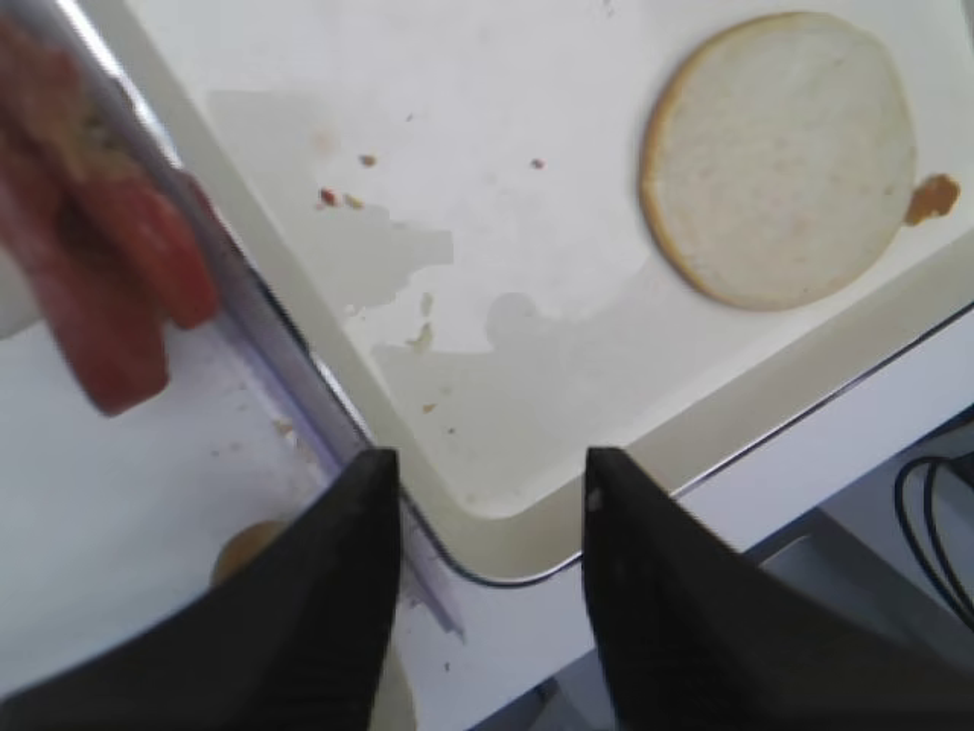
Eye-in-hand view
Q: In the direction the gripper is pointing, how far off is the long off-white tray @ (531, 379)? Reply in plain English.
A: Estimated 4.6 inches.
Q: Before approaching the red tomato slices @ (105, 290), how far must I move horizontally and vertically to be lined up? Reply in plain English.
A: You'd go 3.2 inches left and 0.8 inches up.
Q: How far to the side of the end effector does the long off-white tray @ (531, 379) lie? Reply in plain English.
A: 0.6 inches right, more or less.
